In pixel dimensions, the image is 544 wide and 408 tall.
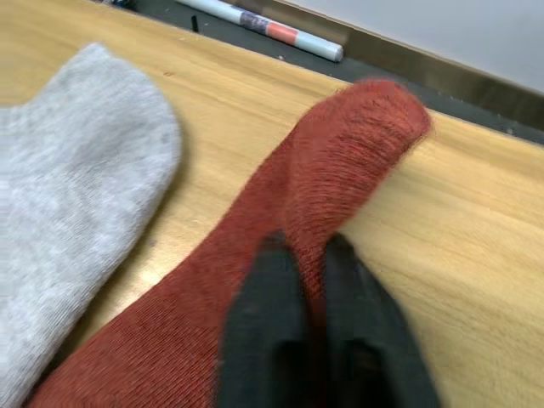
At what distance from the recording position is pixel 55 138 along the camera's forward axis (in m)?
0.13

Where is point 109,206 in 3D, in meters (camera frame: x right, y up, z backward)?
(-0.060, -0.002, -0.120)

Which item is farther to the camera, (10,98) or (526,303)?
(10,98)

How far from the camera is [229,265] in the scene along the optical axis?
0.10 metres

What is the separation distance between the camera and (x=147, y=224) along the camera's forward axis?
0.406ft

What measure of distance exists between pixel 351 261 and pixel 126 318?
0.07m

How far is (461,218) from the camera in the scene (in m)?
0.12

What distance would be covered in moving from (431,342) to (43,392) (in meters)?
0.12

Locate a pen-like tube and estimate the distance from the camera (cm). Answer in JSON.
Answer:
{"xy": [264, 28], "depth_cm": 97.2}

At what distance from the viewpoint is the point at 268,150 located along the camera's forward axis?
0.443 feet

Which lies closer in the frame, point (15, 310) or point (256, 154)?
point (15, 310)

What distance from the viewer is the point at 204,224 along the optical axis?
0.403ft

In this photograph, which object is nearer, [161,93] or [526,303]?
[526,303]

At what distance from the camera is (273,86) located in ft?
0.49

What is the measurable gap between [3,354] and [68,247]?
3.4cm

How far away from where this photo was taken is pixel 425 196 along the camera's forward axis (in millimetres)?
124

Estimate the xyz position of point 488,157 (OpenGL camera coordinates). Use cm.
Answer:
(8.6, 1.7, -13.1)

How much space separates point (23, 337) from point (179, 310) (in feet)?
0.16
